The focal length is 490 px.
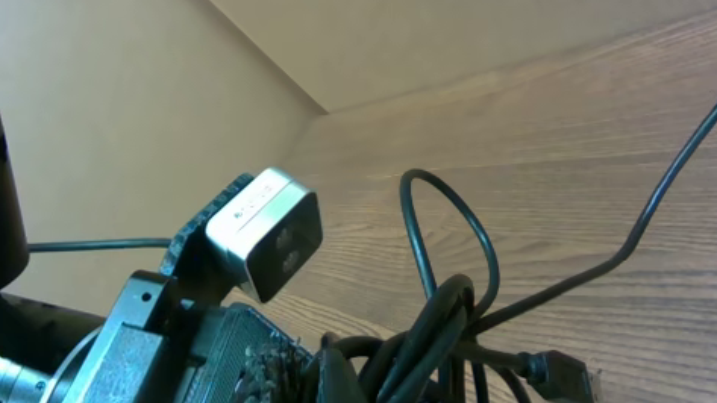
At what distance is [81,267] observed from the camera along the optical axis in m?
0.822

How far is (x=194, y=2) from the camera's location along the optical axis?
3.069ft

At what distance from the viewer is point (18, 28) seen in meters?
0.762

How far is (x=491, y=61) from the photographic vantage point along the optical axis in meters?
0.671

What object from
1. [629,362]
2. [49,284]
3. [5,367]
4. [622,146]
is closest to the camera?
[5,367]

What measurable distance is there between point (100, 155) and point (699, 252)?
859 millimetres

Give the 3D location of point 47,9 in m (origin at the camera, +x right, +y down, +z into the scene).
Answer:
(-0.533, -0.330, 0.788)

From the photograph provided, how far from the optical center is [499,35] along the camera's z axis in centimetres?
62.9

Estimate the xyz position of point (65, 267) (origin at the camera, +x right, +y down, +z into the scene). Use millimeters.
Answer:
(-507, 115, 809)

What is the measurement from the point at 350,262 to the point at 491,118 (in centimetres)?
25.6

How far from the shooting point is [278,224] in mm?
190

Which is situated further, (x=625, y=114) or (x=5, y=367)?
(x=625, y=114)

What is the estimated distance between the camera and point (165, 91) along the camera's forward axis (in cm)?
91.1

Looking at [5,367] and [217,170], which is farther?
[217,170]

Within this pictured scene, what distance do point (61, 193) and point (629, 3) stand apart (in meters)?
0.859

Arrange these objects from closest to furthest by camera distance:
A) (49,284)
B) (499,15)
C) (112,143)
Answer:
(499,15), (49,284), (112,143)

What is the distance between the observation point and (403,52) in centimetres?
74.3

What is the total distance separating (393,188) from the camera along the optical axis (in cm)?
68.8

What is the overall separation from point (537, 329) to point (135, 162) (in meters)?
0.750

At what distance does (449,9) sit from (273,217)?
1.730 ft

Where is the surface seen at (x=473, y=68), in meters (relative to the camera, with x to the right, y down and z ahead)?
(0.160, -0.187, 0.703)

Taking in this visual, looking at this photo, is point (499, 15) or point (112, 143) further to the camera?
point (112, 143)

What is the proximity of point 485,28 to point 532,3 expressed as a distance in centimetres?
7.2
